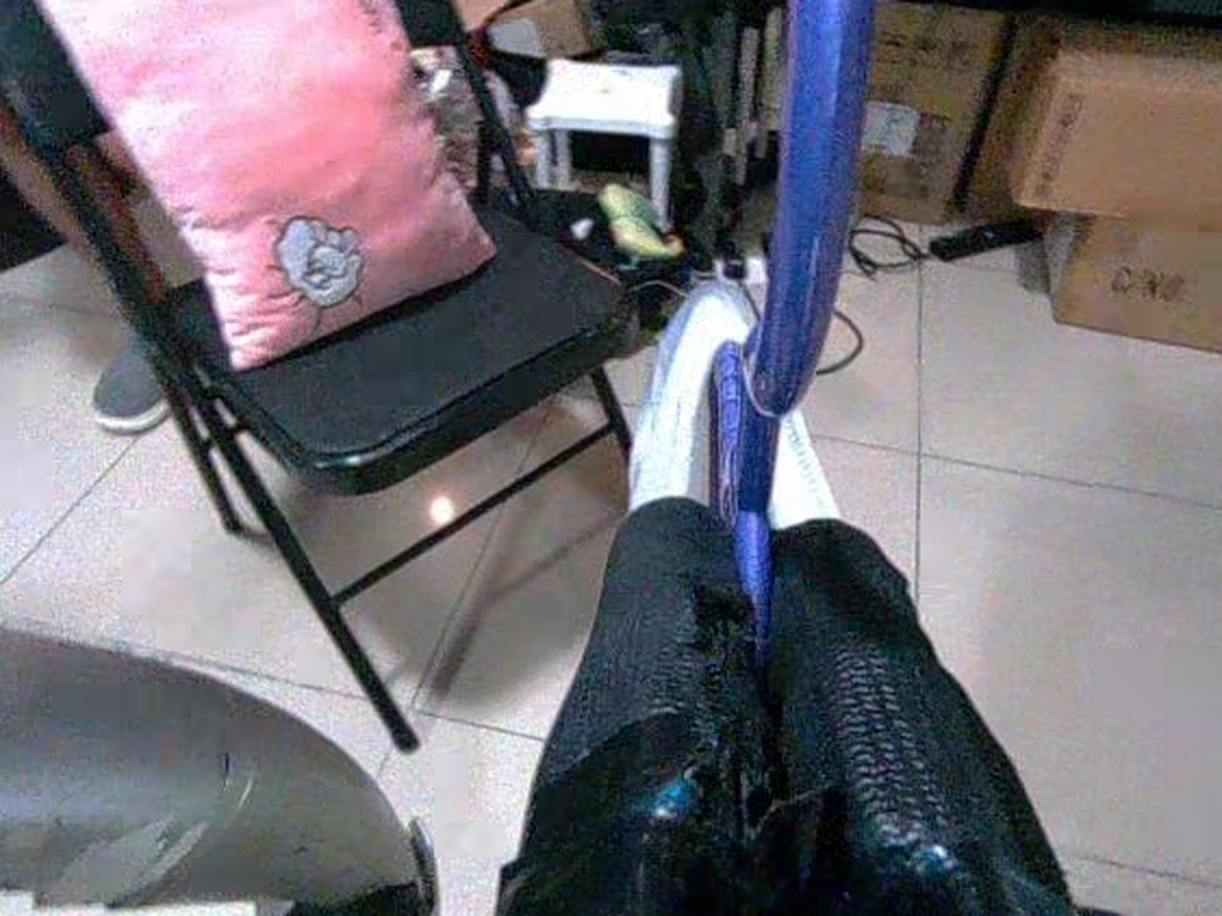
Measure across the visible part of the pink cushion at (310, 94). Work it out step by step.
Physical size ≈ 25.4 cm
Edge pixels: (141, 169), (407, 52)
Size in pixels = √((407 - 141)² + (169 - 52)²) = 291 px
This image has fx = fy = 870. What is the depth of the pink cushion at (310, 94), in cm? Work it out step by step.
Depth = focal length · physical size / size in pixels = 870 · 25.4 / 291 = 75.9 cm
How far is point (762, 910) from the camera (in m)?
0.060
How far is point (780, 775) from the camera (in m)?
0.063
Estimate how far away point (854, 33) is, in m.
0.060
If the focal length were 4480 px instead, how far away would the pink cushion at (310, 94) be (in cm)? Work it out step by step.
Depth = focal length · physical size / size in pixels = 4480 · 25.4 / 291 = 391.0 cm
